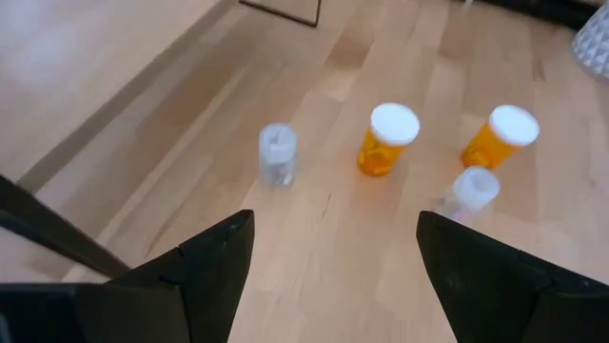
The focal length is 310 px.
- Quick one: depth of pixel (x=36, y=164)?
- About 13.1 cm from the camera.
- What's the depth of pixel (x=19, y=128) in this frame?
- Pixel (x=19, y=128) sits about 13.9 cm away.
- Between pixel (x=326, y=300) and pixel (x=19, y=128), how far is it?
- Somewhere around 23.1 cm.
